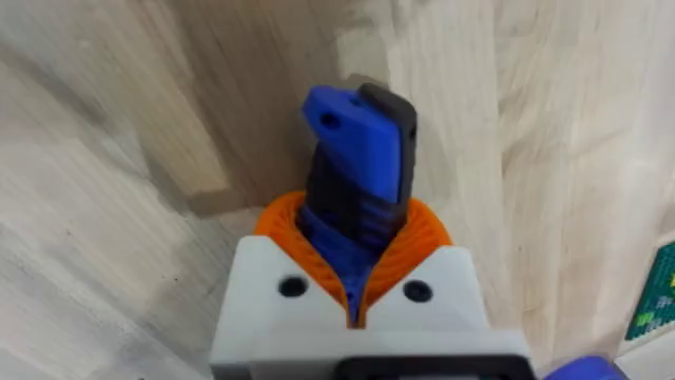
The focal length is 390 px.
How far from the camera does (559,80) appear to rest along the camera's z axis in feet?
0.70

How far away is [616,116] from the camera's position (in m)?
0.24

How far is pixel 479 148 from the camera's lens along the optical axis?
0.730 ft

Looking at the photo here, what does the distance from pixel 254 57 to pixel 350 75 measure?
0.04m

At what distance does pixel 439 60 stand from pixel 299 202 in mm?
94

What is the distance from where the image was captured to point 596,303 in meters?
0.39

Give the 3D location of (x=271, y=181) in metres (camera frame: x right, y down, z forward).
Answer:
(-0.035, -0.001, 0.192)

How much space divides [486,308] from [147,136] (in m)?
0.29

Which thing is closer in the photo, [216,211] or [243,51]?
[243,51]

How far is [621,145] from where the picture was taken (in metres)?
0.26

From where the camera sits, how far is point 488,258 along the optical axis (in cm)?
28.6

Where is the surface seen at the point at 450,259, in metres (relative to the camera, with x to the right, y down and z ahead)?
(0.039, 0.027, 0.139)

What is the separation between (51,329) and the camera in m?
0.20

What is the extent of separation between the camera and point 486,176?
23.8 cm

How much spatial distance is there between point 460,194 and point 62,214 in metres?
0.21

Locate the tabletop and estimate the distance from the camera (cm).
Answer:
(105, 126), 15.4 cm

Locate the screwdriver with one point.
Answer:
(359, 168)

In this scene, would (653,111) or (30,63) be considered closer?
(30,63)

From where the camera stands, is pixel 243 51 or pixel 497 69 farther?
pixel 497 69
